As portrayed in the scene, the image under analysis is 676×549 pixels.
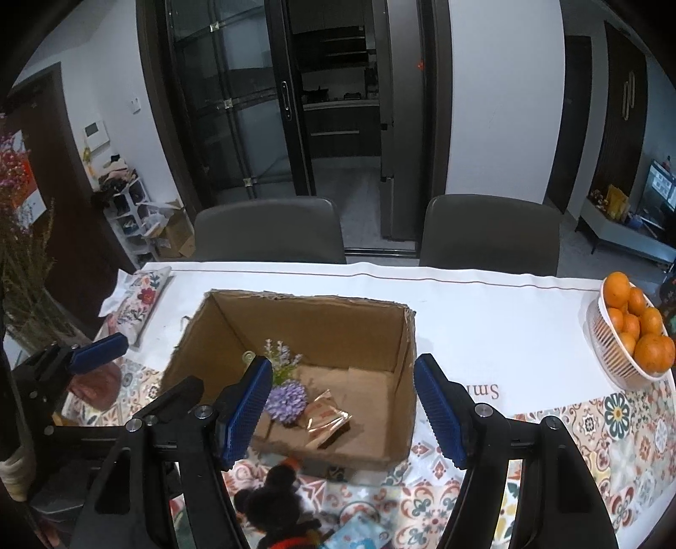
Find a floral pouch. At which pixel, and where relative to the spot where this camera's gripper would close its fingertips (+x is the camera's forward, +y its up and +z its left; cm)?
[141, 303], offset (31.2, 1.1, 43.5)

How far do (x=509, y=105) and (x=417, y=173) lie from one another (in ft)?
2.223

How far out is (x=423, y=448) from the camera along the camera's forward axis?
271 millimetres

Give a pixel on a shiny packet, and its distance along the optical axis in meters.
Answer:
(326, 418), 0.275 meters

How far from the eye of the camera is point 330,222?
49.8 centimetres

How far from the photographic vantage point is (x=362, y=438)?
283 mm

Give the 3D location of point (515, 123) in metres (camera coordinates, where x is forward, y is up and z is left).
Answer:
(0.802, 0.761, -0.790)

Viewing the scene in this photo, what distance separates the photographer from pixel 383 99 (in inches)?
41.73

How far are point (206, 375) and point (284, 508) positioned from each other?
0.179 metres

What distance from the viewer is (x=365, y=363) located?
0.333 meters

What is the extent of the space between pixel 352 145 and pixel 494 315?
2.946 meters

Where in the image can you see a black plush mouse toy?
[275,502]

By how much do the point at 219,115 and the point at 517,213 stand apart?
1457 mm

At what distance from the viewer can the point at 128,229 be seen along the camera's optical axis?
1.301 metres

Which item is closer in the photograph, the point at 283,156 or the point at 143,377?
the point at 143,377

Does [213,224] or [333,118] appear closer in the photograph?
[213,224]

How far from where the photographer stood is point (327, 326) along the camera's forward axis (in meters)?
0.285

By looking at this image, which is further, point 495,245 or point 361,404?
point 495,245

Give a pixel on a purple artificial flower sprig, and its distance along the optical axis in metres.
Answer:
(287, 399), 0.278 metres

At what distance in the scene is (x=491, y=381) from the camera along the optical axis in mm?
319

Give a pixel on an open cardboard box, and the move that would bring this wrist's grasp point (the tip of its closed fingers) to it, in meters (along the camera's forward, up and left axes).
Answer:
(198,338), offset (0.130, -0.017, 0.163)

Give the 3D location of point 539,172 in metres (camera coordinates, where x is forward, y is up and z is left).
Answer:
(0.932, 0.600, -1.001)
